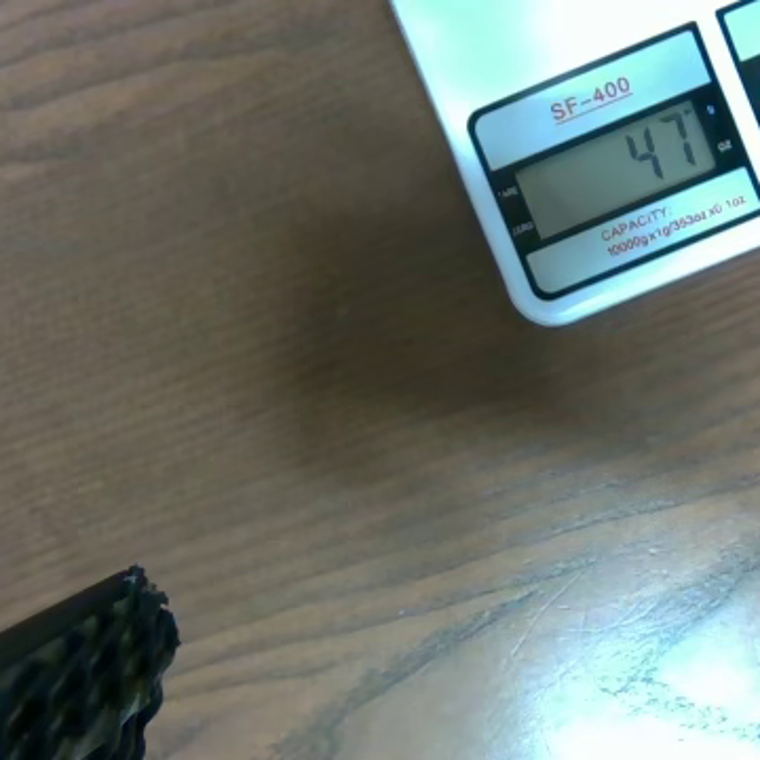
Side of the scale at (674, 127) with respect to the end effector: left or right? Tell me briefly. My answer: right.
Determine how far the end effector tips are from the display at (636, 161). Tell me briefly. 13.5 cm.
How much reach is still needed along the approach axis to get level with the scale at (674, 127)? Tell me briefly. Around 12.5 cm forward.
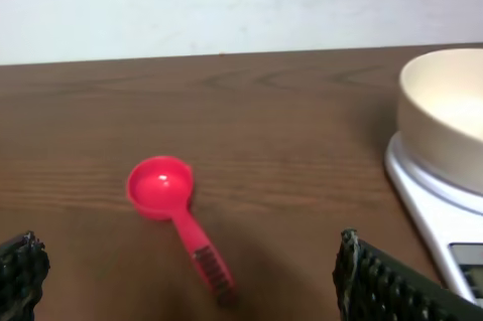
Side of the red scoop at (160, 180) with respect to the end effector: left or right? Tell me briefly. My answer: left.
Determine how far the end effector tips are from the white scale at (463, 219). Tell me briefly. 28.8 cm.
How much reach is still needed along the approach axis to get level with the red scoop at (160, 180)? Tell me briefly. Around 23.2 cm forward.
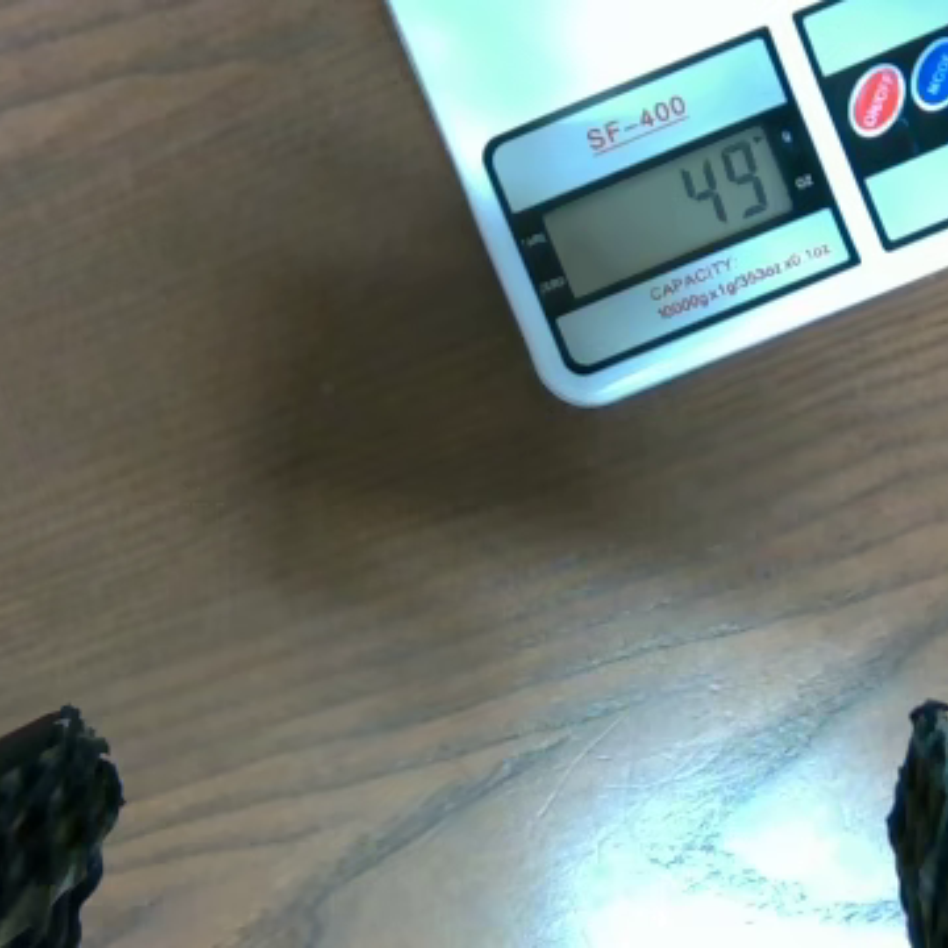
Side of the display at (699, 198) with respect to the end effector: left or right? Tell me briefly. My answer: right.
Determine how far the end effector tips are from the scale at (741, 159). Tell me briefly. 14.5 cm.
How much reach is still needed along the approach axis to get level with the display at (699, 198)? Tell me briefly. Around 12.1 cm forward.
